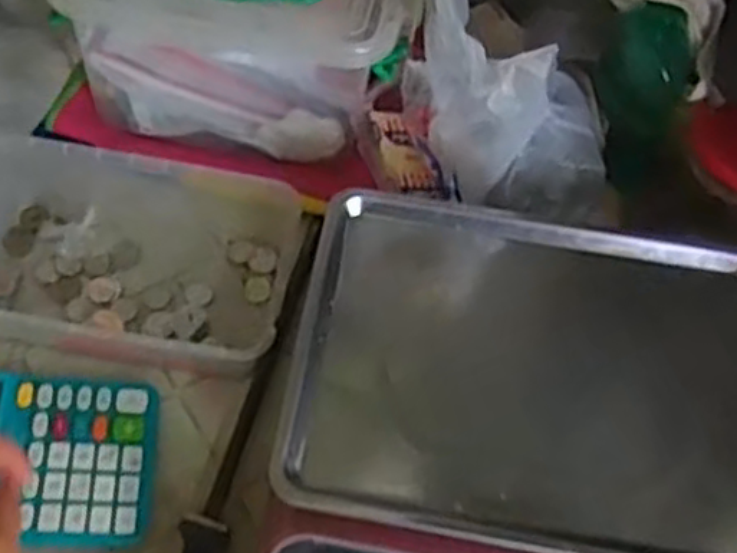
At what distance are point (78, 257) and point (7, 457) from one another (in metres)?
0.278

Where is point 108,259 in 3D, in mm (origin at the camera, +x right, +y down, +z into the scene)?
(-216, -15, 751)

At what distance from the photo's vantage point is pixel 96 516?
640mm

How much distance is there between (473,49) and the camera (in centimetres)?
65.1

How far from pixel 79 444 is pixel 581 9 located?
0.620 m

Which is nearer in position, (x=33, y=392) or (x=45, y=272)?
(x=33, y=392)

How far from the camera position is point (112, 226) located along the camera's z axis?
769 millimetres

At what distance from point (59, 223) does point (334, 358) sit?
45.8 cm

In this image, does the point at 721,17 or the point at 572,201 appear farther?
the point at 572,201

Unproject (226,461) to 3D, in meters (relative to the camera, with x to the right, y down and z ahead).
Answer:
(-0.105, 0.134, 0.679)

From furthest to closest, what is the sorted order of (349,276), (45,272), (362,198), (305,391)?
(349,276) → (45,272) → (362,198) → (305,391)

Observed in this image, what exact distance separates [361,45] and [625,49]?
0.208 metres

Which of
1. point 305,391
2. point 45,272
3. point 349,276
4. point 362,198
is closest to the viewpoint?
point 305,391

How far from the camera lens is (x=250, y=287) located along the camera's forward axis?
0.753 m

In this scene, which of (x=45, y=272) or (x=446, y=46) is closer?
(x=446, y=46)

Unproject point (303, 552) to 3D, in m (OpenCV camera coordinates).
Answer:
(-0.042, 0.174, 0.596)

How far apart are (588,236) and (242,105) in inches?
11.82

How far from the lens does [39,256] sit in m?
0.740

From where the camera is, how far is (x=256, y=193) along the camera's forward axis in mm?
725

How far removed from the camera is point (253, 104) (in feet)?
2.462

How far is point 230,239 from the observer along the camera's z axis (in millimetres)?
782

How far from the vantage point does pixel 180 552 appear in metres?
0.650

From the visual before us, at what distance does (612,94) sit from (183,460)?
45.8cm
